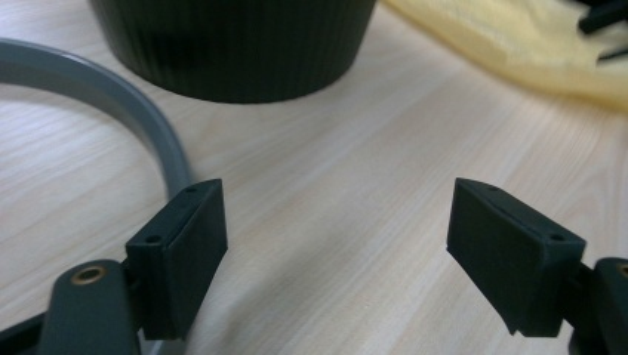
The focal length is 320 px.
<question>Report the point-to-point distance between the point at [403, 321] and the point at [37, 25]. Use centimetres. Tell me briefly.</question>
<answer>Approximately 29.4cm.</answer>
<question>how far away is the point at [227, 321] from the camera in this shot
Use centimetres. Tell me briefly.</question>
<answer>Maybe 12.9cm.</answer>
<question>Please tell me the depth of the point at [403, 321] as seen from the camera. Use centimetres. Answer in a sentence.</question>
<answer>It's about 14.2cm away.</answer>
<question>Can you measure the point at [227, 321] to the point at [542, 234], in centimetres? Answer in a sentence.</question>
<answer>It comes to 11.4cm.</answer>
<question>Distance of the point at [187, 127] relative to the point at [17, 213], in centimetres? Tell me briefly.</question>
<answer>Somewhere around 8.6cm.</answer>
<question>Which is more close to camera, the point at [542, 234] or the point at [197, 124]? Tell me briefly.</question>
<answer>The point at [542, 234].</answer>
